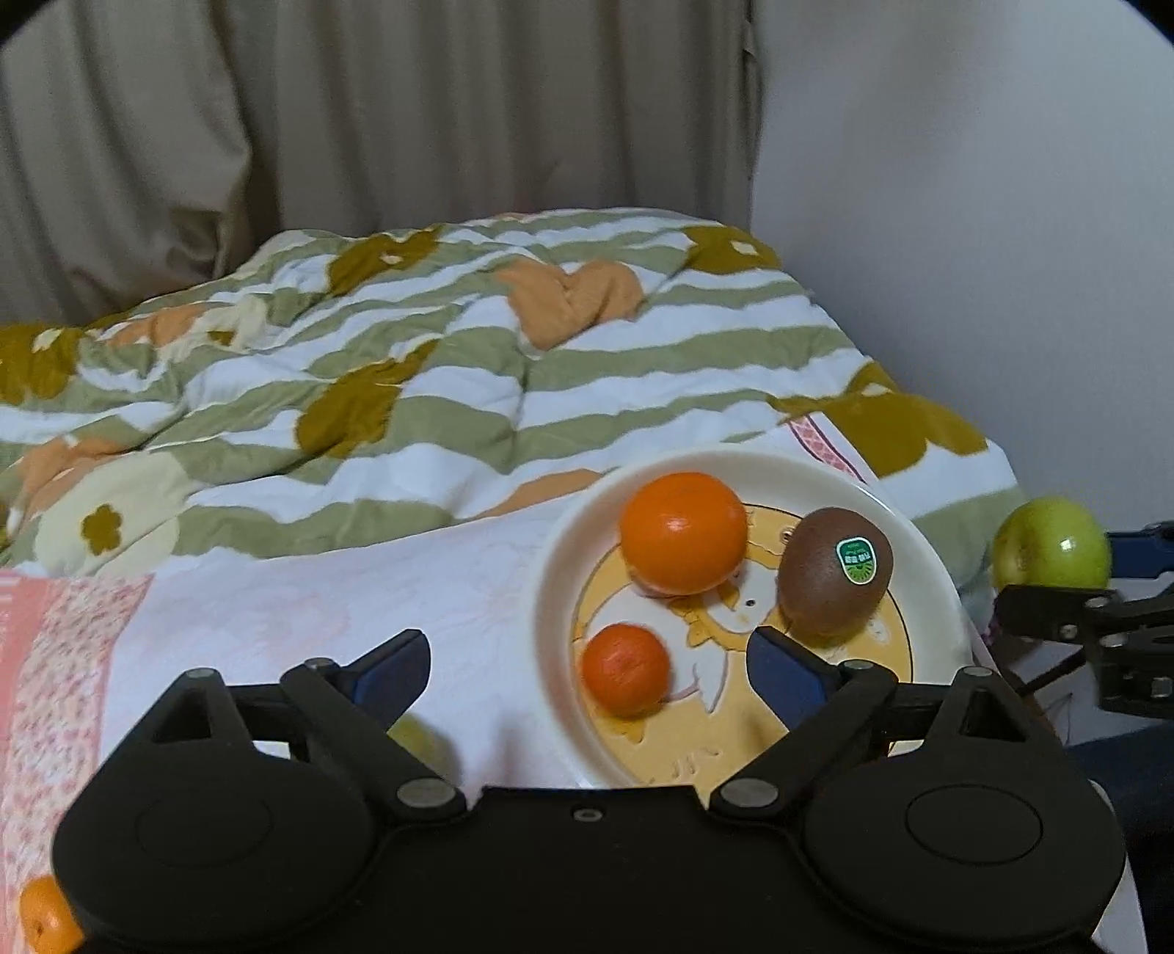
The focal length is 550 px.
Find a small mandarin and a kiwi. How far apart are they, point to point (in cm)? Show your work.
Small mandarin: at (626, 670), depth ≈ 20.0 cm
Kiwi: at (833, 571), depth ≈ 21.4 cm
Gap in the image plane ≈ 9.6 cm
Depth gap = 21.4 - 20.0 = 1.4 cm
Distance = sqrt(gap in the image plane^2 + depth gap^2) = sqrt(9.6^2 + 1.4^2) = 9.7 cm
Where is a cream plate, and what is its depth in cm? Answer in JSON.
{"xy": [932, 580], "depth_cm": 22.5}
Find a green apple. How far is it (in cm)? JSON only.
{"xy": [1051, 545], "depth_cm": 13.7}
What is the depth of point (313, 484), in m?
0.567
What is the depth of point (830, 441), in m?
0.330
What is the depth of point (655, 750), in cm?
20.6
